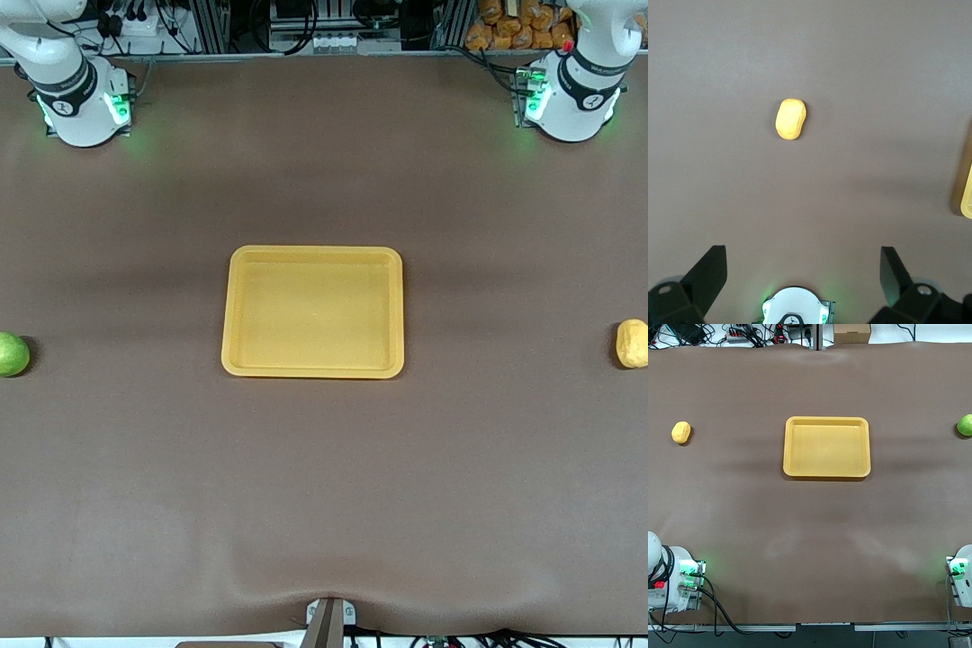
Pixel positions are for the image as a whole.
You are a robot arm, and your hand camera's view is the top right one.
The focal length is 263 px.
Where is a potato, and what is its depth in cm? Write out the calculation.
Location: (790, 119)
Opposite edges: (783, 138), (797, 98)
Apparent size = sqrt((797 - 783)**2 + (138 - 98)**2) = 42 px
True size ~ 9.6 cm
Distance = focal length * true size / apparent size = 263 * 9.6 / 42 = 60.1 cm
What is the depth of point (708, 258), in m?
0.132
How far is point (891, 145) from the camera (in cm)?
62.2
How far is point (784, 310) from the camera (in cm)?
69.5
